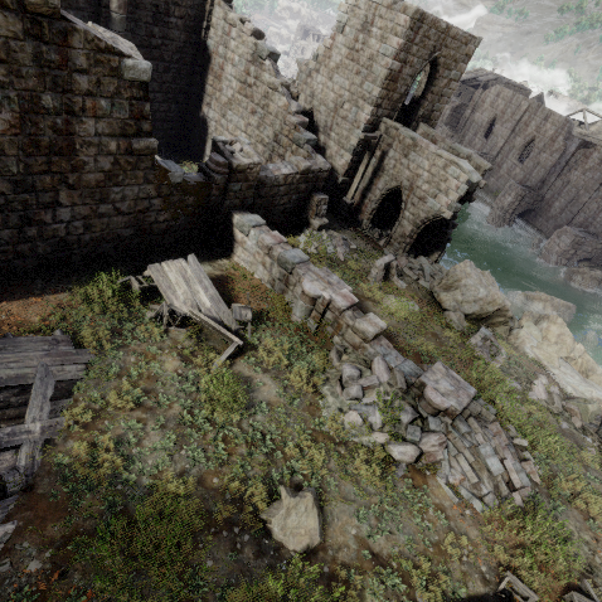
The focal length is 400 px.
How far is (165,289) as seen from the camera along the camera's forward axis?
450 inches

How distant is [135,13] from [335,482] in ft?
65.7

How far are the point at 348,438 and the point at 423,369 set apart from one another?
12.3 feet

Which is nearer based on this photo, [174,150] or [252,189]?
[252,189]

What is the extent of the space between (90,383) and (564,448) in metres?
12.9

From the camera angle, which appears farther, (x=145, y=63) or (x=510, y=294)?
(x=510, y=294)

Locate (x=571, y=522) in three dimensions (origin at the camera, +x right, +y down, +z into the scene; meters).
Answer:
(6.43, 5.28, 9.91)

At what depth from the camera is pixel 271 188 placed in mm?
15995

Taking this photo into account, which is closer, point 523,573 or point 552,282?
point 523,573

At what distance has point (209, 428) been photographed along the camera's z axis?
28.8 feet

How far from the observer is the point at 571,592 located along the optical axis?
807cm

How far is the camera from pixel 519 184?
4640cm

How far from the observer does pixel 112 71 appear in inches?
364

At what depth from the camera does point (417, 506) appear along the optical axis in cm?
882

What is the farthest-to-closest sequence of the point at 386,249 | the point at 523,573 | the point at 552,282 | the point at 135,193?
the point at 552,282 → the point at 386,249 → the point at 135,193 → the point at 523,573

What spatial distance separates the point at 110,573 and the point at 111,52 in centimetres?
1038

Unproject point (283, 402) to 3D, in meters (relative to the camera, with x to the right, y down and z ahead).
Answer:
(-0.45, 2.55, 10.13)

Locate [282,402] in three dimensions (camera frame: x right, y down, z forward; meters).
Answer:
(-0.48, 2.55, 10.11)

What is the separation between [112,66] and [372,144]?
13.6 m

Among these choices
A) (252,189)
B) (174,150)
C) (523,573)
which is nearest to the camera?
(523,573)

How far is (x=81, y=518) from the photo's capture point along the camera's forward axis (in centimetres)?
666

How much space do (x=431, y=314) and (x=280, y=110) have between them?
36.2ft

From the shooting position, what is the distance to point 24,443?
23.4 feet
